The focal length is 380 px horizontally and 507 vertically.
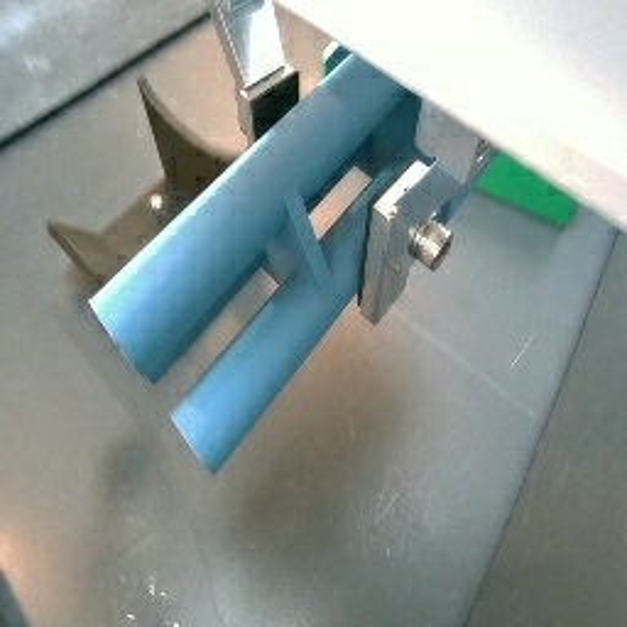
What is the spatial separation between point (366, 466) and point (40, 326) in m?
0.246

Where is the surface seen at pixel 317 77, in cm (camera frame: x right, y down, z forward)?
(1.2, -19.7, 42.3)

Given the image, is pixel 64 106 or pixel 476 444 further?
pixel 64 106

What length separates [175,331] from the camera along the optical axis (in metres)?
0.103

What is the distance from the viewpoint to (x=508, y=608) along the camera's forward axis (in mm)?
172

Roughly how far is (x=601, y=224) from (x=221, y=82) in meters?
0.382

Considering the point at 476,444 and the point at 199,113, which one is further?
the point at 199,113

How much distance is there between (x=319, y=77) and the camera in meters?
0.422

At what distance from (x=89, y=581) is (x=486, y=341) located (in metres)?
0.262

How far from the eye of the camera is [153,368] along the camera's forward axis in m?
0.104

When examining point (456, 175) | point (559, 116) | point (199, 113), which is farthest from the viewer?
point (199, 113)

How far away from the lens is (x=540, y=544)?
7.13 inches

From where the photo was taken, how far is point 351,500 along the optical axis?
21.6cm

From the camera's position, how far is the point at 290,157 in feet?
0.370

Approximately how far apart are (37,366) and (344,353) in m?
0.214

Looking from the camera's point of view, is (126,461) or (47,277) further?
(47,277)

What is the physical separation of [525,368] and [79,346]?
30.7 centimetres

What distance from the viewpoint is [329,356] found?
25.9 cm

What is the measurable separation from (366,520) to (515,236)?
21.0 centimetres

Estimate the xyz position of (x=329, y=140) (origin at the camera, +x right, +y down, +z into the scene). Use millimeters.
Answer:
(7, -40, 118)

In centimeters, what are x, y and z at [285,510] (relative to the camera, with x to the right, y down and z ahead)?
(-1.2, 8.3, 21.4)

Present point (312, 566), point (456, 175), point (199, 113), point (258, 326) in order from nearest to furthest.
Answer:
1. point (456, 175)
2. point (258, 326)
3. point (312, 566)
4. point (199, 113)

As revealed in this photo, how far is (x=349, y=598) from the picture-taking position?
19.3cm
